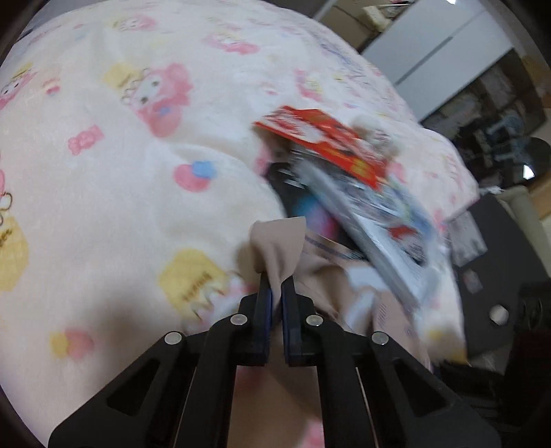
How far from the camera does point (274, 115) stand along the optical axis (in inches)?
7.80

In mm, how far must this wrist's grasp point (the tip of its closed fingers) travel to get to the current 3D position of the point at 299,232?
36

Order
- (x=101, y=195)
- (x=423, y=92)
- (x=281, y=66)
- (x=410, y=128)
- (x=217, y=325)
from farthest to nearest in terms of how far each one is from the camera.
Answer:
(x=423, y=92) → (x=410, y=128) → (x=281, y=66) → (x=101, y=195) → (x=217, y=325)

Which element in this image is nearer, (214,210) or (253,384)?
(253,384)

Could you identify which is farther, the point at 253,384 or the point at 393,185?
the point at 393,185

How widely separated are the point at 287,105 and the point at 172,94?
5.30 inches

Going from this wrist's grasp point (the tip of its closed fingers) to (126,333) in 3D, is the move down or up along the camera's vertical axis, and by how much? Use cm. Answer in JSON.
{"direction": "down", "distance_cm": 2.2}

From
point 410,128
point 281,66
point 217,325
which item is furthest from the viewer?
point 410,128

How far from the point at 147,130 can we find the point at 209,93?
0.238 ft

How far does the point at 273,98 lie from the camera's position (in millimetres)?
214

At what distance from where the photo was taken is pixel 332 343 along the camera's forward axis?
6.4 cm

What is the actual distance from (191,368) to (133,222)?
0.286 feet

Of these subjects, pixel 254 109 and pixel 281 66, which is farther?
pixel 281 66

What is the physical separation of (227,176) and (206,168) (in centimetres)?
1.7

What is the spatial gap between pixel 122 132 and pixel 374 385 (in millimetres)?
198

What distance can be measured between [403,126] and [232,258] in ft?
1.360

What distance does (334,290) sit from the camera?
0.125 metres

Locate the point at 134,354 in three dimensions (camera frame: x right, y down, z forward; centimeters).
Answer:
(-7.4, 6.8, 8.1)

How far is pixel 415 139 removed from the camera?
0.318 meters

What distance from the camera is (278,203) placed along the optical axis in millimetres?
164

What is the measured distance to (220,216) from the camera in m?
0.136

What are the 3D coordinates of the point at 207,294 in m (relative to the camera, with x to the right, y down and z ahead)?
(-0.038, 0.039, 0.113)

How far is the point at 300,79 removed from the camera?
0.289 metres

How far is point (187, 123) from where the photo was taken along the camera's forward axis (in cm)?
14.5

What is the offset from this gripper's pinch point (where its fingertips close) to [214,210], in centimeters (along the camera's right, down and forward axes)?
(-3.8, -4.5, 0.5)

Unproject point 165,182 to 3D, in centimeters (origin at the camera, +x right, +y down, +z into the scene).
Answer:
(-7.0, -2.9, 12.4)

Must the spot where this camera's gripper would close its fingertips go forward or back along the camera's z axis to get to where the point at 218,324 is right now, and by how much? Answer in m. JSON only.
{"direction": "back", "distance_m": 0.055}
